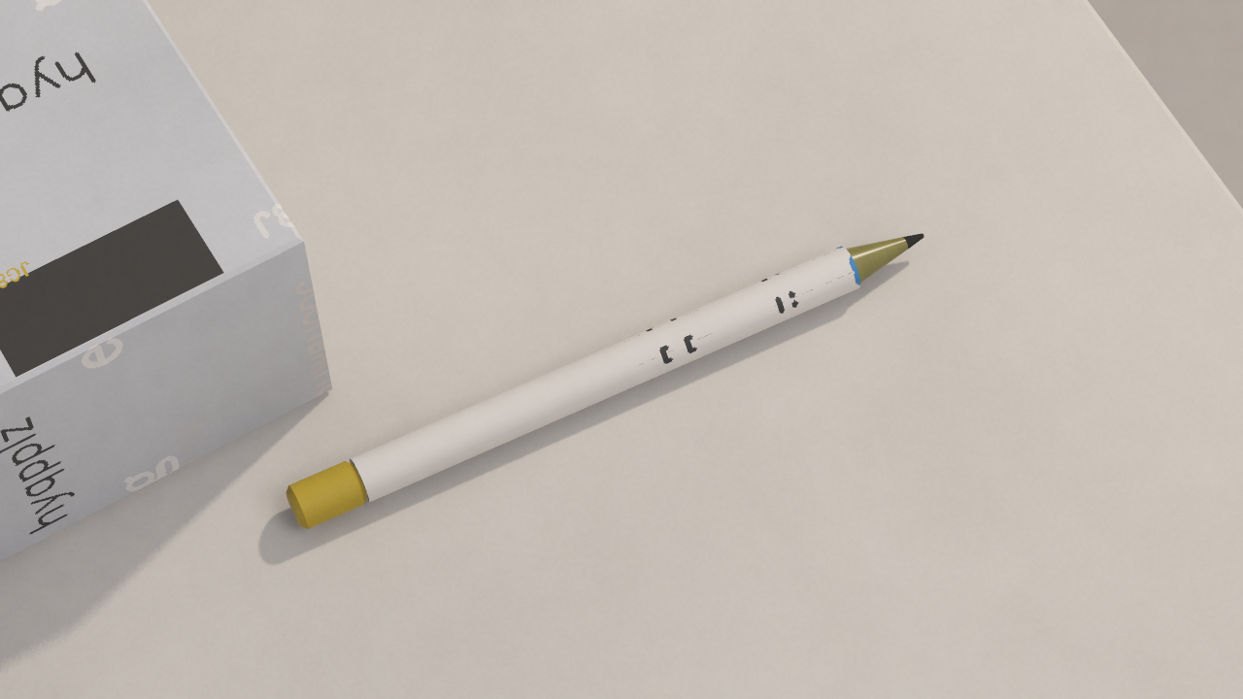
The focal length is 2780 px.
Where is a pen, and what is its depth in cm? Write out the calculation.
Pixel: (587, 381)
Opposite edges: (292, 509), (923, 235)
Size in the image = sqrt((923 - 292)^2 + (509 - 235)^2) = 688 px
Real size: about 13.2 cm
Depth = focal length * real size / size in the image = 2780 * 13.2 / 688 = 53.3 cm
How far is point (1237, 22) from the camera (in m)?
1.660
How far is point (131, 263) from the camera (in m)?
0.474
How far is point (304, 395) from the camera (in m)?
0.518
